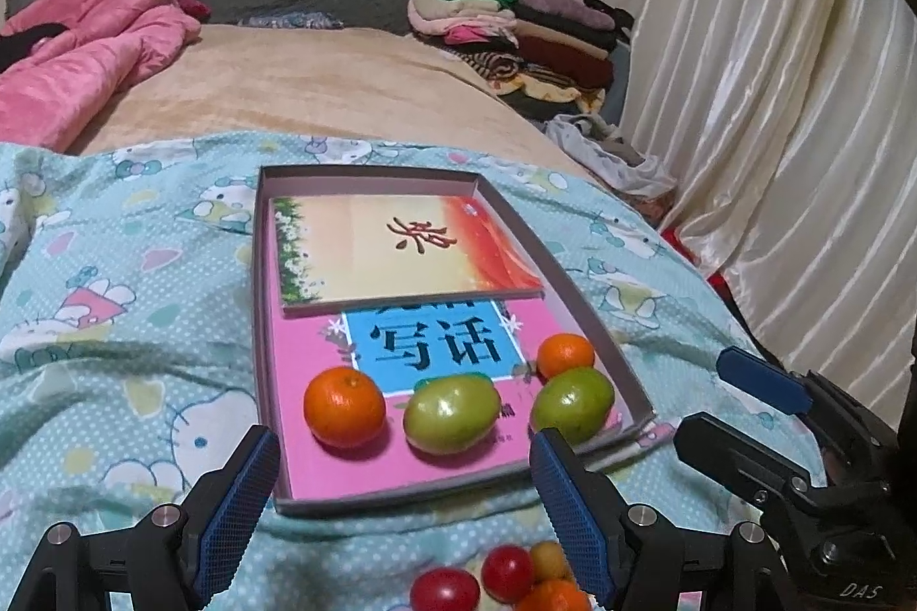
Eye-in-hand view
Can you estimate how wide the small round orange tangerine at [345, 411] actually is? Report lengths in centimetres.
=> 3.9 cm
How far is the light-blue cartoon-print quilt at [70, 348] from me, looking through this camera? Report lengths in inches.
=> 7.1 in
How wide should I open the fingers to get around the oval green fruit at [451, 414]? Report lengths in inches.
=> 1.9 in
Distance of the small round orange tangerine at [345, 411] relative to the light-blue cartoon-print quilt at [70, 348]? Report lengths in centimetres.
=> 17.3 cm
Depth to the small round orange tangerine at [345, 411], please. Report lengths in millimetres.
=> 185 mm
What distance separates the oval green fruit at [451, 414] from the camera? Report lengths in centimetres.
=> 19.2 cm
